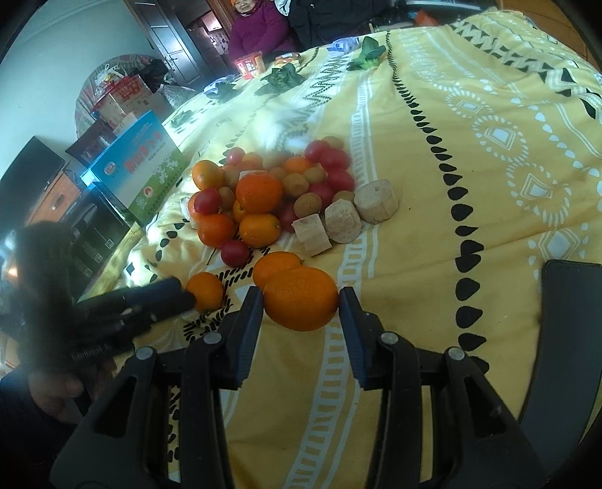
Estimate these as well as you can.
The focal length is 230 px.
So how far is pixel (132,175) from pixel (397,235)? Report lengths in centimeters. 40.5 cm
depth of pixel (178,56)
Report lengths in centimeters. 158.3 cm
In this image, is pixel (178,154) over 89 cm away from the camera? no
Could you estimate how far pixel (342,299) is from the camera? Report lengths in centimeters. 10.8 cm
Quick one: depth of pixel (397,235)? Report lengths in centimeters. 16.4 cm
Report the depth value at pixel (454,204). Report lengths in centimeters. 14.7 cm
